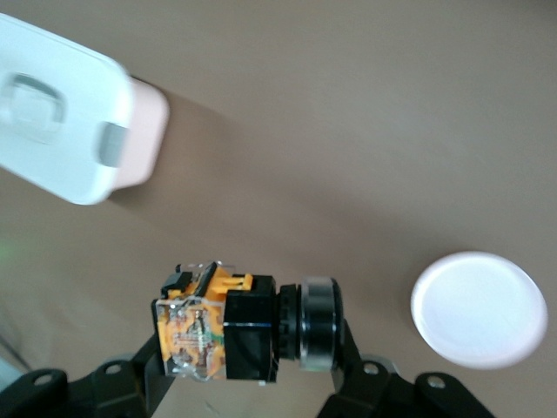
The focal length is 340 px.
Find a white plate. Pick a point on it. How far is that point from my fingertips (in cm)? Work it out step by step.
Where the fingertips would meet: pixel (258, 333), depth: about 16.4 cm
White plate: pixel (479, 308), depth: about 52.9 cm
Ahead = object depth - fingertip depth = 52.9 - 16.4 = 36.5 cm
Right of the fingertips: about 32.5 cm
Down from the fingertips: about 9.6 cm
Distance = sqrt(ahead^2 + right^2 + down^2) = sqrt(36.5^2 + 32.5^2 + 9.6^2) = 49.8 cm
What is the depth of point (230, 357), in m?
0.11
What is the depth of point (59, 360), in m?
0.82
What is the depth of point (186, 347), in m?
0.11
